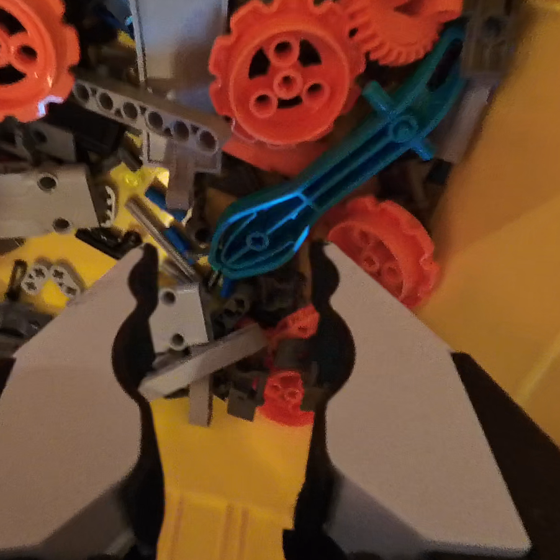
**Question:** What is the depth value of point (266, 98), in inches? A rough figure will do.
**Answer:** Depth: 5 in.

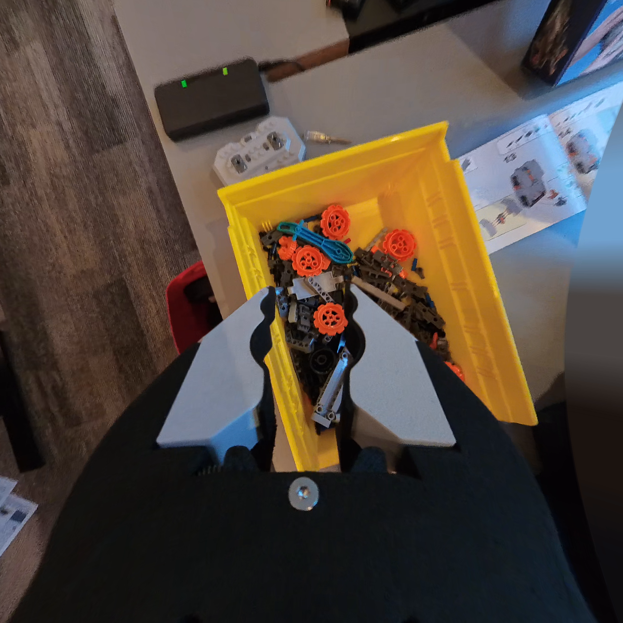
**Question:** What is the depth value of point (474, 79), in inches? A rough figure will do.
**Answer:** Depth: 13 in.

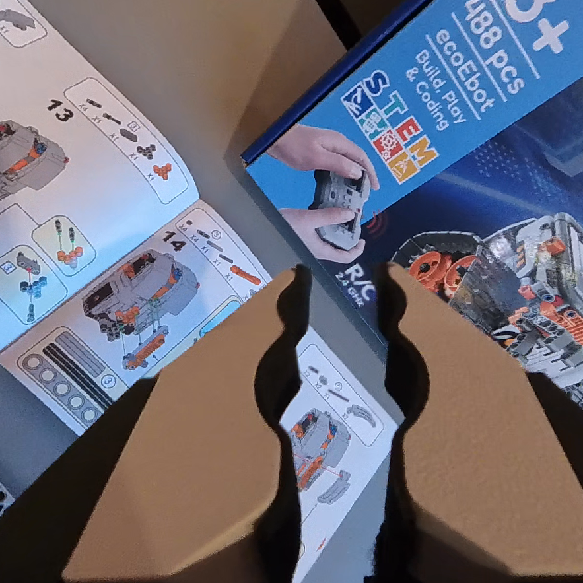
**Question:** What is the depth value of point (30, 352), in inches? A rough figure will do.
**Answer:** Depth: 10 in.

